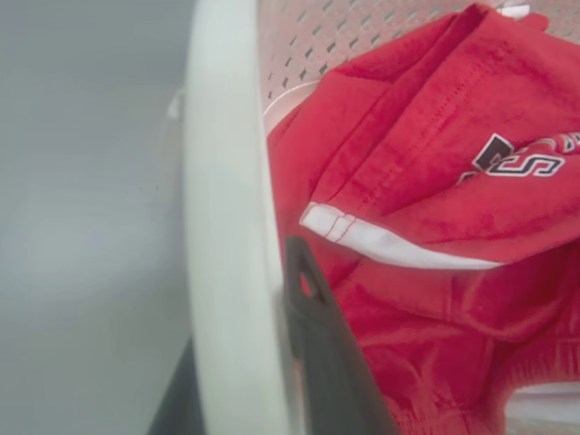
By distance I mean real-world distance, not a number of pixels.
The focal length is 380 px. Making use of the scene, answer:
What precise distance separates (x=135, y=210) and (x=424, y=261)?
146 millimetres

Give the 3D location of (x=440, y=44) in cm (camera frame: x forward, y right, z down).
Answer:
(17.8, 6.9, -7.9)

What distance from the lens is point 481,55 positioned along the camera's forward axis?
164 millimetres

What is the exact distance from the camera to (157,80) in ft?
0.684

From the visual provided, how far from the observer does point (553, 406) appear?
0.172 meters

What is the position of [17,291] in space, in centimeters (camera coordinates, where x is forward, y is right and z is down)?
(18.6, -13.8, 3.8)

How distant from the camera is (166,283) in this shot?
203 millimetres

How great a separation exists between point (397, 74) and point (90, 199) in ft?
0.558

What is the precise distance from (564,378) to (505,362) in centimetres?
2.5

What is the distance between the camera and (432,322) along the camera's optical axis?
18.1cm

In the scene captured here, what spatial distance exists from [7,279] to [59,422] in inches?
3.05

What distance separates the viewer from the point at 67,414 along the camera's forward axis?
188 mm

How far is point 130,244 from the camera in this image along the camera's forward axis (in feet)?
0.658

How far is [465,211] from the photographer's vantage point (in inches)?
6.45

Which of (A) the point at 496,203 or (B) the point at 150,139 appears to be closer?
(A) the point at 496,203

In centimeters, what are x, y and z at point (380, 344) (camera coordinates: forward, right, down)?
(17.7, 4.1, 5.9)

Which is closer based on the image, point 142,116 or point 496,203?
point 496,203

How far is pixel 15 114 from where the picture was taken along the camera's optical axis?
0.627ft

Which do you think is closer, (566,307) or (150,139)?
(566,307)

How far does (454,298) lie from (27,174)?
218 millimetres

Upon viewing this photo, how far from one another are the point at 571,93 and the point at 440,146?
6.3 cm
